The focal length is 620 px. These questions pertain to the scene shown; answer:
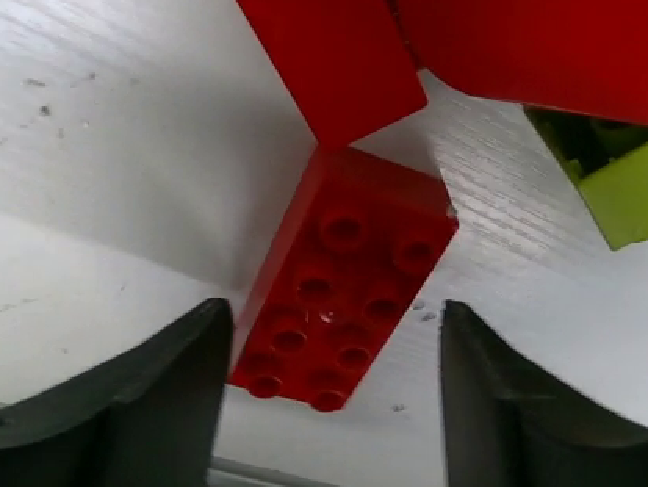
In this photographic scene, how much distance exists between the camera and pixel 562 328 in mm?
172

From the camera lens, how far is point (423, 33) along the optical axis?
90 mm

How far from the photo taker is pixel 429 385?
18.4cm

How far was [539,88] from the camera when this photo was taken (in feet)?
0.313

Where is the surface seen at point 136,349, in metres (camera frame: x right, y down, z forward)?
(-0.033, 0.019, 0.110)

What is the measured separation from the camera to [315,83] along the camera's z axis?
0.096 m

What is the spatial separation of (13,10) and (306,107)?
0.206ft

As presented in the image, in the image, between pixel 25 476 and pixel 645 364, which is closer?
pixel 25 476

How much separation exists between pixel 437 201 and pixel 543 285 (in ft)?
0.170

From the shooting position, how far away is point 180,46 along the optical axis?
122 mm

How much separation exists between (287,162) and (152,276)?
0.047 metres

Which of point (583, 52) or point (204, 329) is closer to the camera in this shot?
point (583, 52)

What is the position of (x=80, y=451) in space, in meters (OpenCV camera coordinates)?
(-0.029, 0.025, 0.075)

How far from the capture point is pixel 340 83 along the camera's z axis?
0.314 ft

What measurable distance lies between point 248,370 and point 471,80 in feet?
0.285

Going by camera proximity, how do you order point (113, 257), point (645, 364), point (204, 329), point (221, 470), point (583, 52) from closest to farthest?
point (583, 52)
point (204, 329)
point (113, 257)
point (645, 364)
point (221, 470)

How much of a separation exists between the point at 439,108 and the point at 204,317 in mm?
67

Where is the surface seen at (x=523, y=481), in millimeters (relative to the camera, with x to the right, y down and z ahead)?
(21, 25, 65)

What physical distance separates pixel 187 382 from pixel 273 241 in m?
0.044

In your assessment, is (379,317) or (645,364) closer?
(379,317)

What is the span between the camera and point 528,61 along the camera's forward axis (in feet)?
0.303

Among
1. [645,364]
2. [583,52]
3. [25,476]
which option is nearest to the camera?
[25,476]

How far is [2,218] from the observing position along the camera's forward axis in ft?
0.473
